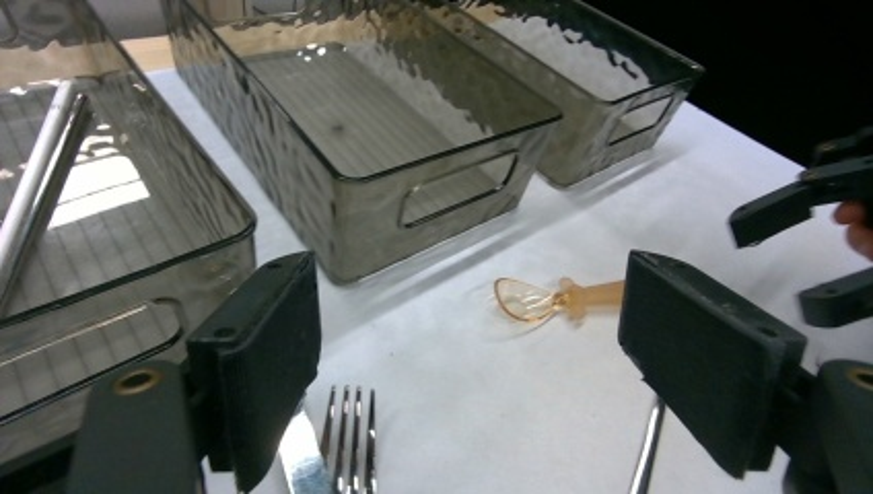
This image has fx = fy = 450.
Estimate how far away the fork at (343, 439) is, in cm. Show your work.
Actual span ≈ 2.2 cm
Edges: (322, 439), (373, 439)
Span in the image = 373 − 322 = 51 px
Distance from the camera = focal length × actual span / span in the image = 450 × 2.2 / 51 = 19.4 cm
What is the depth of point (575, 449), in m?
0.209
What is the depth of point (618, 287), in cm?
26.9
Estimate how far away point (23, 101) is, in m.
0.287
